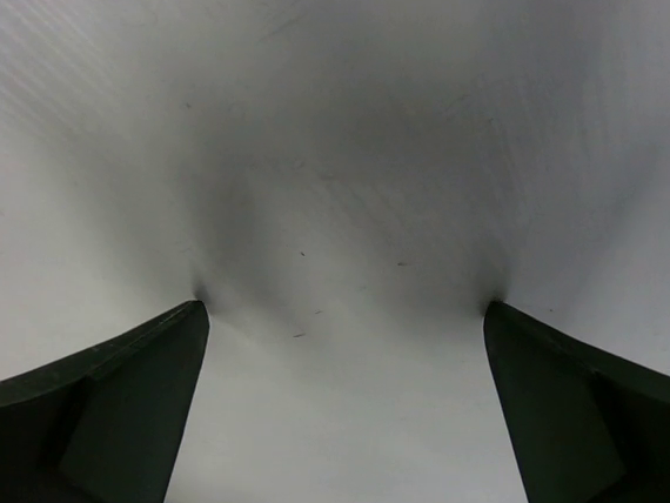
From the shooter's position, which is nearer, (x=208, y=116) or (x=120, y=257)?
(x=208, y=116)

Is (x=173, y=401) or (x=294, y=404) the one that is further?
(x=294, y=404)

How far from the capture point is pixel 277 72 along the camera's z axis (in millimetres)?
91

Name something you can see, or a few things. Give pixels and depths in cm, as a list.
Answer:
- bare table [348,178]: 11.0 cm

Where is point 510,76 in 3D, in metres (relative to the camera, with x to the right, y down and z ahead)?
(0.034, -0.034, 0.089)

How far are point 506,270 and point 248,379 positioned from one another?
0.111 metres

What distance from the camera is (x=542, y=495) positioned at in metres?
0.104

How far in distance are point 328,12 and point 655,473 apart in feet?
0.294

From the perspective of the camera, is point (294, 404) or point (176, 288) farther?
point (294, 404)

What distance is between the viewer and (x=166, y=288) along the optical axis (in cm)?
14.6

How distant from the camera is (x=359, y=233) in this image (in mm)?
123

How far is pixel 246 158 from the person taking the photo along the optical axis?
0.351 ft

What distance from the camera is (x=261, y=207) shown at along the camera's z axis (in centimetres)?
11.8

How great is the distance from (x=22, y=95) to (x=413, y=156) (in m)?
0.085

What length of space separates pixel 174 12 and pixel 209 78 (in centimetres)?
1.3

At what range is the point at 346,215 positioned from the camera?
0.389 ft

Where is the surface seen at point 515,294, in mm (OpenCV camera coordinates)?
(55, 13, 140)

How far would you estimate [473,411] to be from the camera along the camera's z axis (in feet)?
0.664
